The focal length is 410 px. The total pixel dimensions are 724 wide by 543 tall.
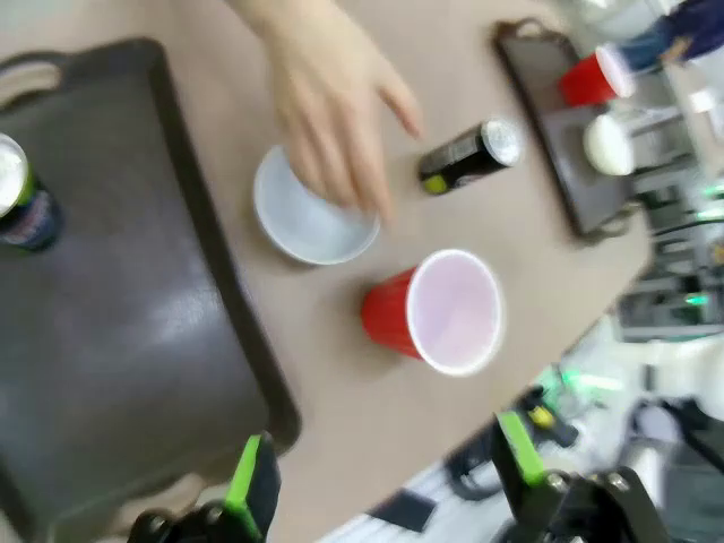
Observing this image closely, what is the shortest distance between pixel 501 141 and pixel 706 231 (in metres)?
2.36

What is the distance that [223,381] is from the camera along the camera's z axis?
32.3cm

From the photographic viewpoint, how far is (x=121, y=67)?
291mm

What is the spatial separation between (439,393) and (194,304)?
0.27 metres

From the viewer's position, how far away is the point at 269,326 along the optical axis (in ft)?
1.15

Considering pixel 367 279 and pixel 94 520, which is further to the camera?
pixel 367 279

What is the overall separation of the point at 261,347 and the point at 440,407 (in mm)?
217

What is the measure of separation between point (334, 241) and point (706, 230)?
248.0 cm

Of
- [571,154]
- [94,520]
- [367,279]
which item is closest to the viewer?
[94,520]

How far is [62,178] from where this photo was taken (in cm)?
26.3

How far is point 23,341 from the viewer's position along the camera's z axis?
24.0 cm

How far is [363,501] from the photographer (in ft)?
1.24

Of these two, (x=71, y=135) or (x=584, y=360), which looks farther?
(x=584, y=360)

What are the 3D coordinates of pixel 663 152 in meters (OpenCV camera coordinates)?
(2.145, -0.886, 2.167)

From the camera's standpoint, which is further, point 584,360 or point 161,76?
point 584,360

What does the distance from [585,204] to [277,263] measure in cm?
51.6

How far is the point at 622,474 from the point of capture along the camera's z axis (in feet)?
0.27

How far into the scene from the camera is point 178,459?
296mm

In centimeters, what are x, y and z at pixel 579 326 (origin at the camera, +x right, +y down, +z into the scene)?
(34.8, 7.1, 56.3)

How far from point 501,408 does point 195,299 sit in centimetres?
37.3

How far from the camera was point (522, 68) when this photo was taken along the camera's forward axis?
53.7 centimetres

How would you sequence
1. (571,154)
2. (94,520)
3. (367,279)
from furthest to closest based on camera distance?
(571,154)
(367,279)
(94,520)

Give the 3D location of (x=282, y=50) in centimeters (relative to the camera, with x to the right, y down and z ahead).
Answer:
(-4.7, -15.1, 23.9)
